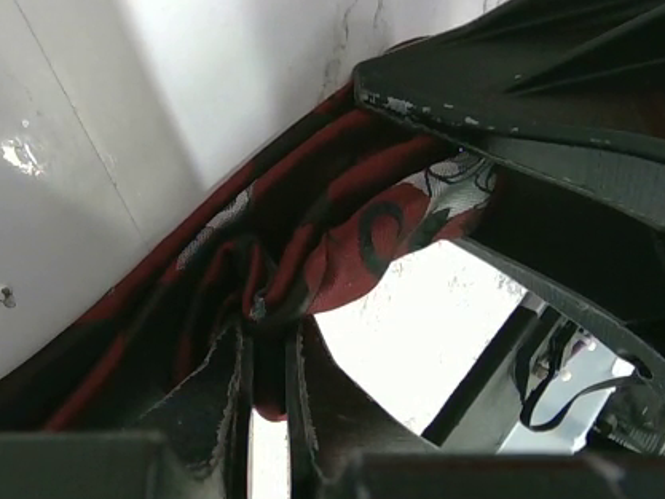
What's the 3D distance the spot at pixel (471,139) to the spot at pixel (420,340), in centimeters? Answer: The real-world distance between the spot at pixel (471,139) and the spot at pixel (420,340) is approximately 15.3 centimeters.
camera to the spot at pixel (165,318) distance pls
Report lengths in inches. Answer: The spot at pixel (165,318) lies at roughly 5.0 inches from the camera.
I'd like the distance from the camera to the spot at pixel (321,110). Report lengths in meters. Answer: The spot at pixel (321,110) is at a depth of 0.151 meters.
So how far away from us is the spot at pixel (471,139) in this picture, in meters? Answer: The spot at pixel (471,139) lies at roughly 0.131 meters from the camera.
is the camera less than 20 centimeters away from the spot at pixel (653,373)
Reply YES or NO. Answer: YES.
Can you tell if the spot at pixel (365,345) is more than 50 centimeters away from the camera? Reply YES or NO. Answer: NO.
